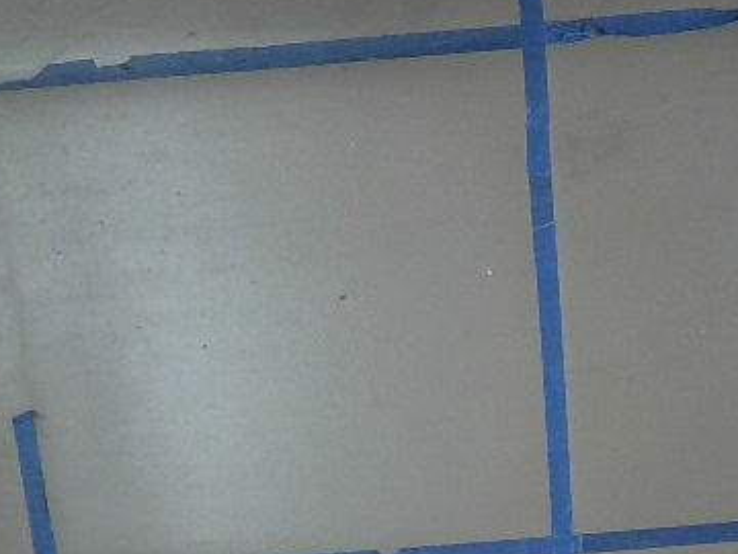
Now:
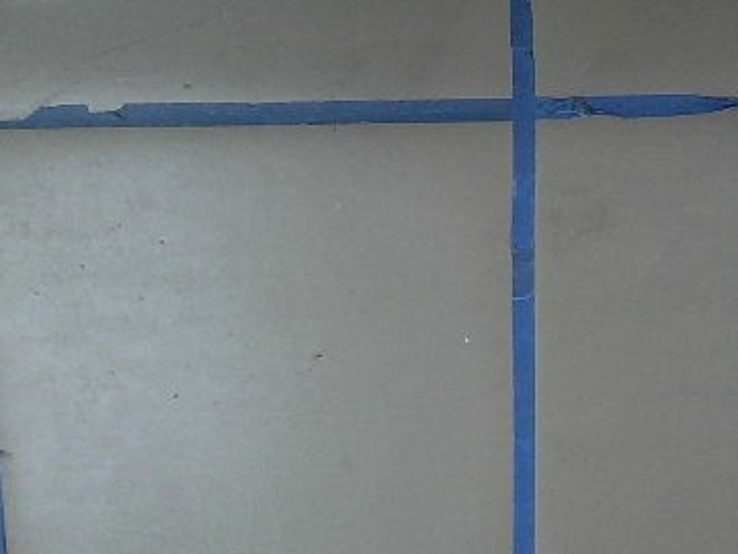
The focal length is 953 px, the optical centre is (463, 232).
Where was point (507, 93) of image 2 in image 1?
[515, 19]
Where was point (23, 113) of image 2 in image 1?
[30, 73]
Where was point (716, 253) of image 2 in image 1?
[735, 168]
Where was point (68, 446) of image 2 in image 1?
[101, 403]
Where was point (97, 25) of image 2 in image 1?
out of view
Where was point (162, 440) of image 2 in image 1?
[194, 391]
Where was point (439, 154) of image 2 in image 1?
[450, 86]
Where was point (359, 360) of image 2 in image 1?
[384, 299]
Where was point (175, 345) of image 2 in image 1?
[199, 296]
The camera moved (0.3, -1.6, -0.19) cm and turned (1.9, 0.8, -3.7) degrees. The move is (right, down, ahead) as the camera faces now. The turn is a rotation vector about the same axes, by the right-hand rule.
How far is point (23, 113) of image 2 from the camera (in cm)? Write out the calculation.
In image 1: (30, 73)
Lens distortion: small
Corrected for the turn = (30, 73) rotated by (-1.9, -0.8, 3.7) degrees = (26, 76)
Shift in y = 76 − 113 = -37 px
Pixels from centre = 76 − 232 = -156 px
Depth = (focal length × move down − pixels from centre × move ahead) / shift = (953 × (-1.6) − (-156) × (-0.19)) / (-37) = (-1524.8 − 29.64) / (-37) = -1554.44 / (-37) = 42.0 cm
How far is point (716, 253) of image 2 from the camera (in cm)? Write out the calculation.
In image 1: (735, 168)
Lens distortion: small
Corrected for the turn = (735, 168) rotated by (-1.9, -0.8, 3.7) degrees = (723, 217)
Shift in y = 217 − 253 = -36 px
Pixels from centre = 217 − 232 = -15 px
Depth = (focal length × move down − pixels from centre × move ahead) / shift = (953 × (-1.6) − (-15) × (-0.19)) / (-36) = (-1524.8 − 2.85) / (-36) = -1527.65 / (-36) = 42.4 cm
